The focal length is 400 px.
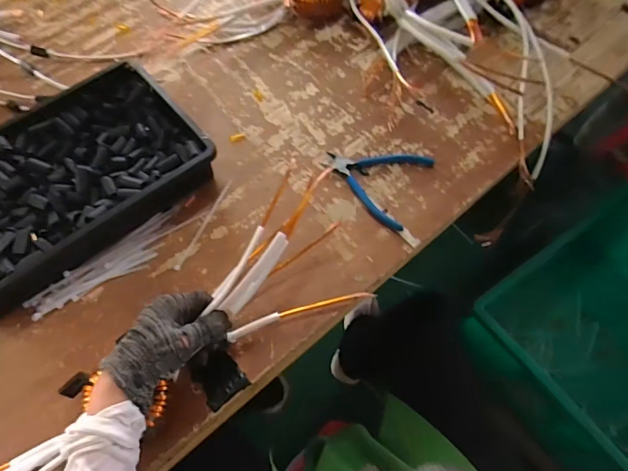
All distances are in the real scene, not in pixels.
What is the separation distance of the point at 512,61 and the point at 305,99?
13.14 inches

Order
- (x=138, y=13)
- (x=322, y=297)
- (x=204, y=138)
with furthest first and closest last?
(x=138, y=13), (x=204, y=138), (x=322, y=297)

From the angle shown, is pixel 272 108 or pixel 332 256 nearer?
pixel 332 256

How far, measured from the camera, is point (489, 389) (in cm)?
103.9

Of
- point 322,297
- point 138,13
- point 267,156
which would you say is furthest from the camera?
point 138,13

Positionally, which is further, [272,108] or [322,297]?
[272,108]

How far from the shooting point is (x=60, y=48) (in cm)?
70.3

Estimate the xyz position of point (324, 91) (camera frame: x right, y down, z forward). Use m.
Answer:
(0.015, -0.229, 0.646)

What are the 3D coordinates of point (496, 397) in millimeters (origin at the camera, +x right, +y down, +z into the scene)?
(455, 404, 1033)

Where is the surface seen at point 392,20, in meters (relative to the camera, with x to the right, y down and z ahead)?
(0.128, -0.355, 0.674)

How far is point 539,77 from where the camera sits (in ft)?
2.054

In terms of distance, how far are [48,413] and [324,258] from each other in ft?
1.175

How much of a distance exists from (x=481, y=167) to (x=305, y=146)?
24.6 cm

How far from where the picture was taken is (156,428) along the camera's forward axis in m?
0.411

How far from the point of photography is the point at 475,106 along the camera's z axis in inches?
24.50

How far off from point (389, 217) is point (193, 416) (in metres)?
0.329

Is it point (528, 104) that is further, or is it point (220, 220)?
point (528, 104)

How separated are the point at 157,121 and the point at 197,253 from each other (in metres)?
0.213

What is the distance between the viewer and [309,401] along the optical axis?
111.6cm

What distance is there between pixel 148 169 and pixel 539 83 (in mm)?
585

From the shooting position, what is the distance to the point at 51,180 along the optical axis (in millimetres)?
519

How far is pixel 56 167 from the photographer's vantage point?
527 millimetres

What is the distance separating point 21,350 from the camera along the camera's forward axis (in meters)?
0.465
